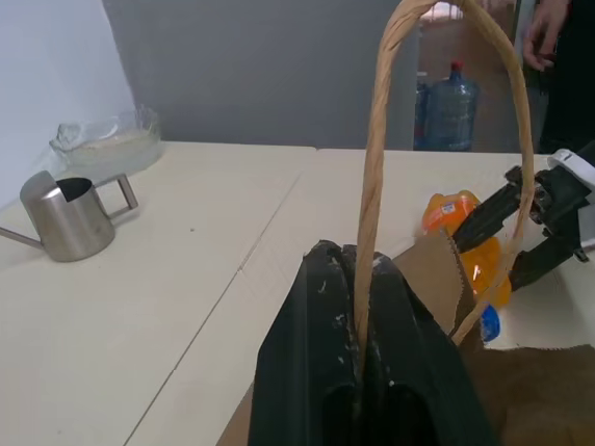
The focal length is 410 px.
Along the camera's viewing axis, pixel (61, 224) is 0.440 m out.
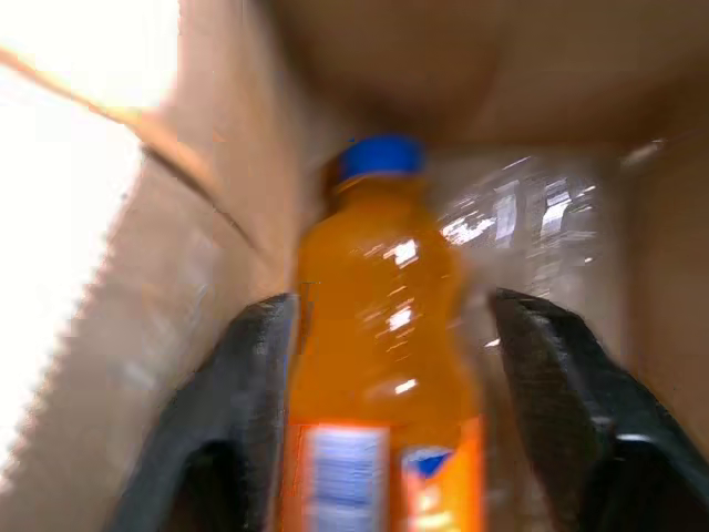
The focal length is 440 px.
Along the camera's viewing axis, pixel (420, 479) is 0.111 m out.
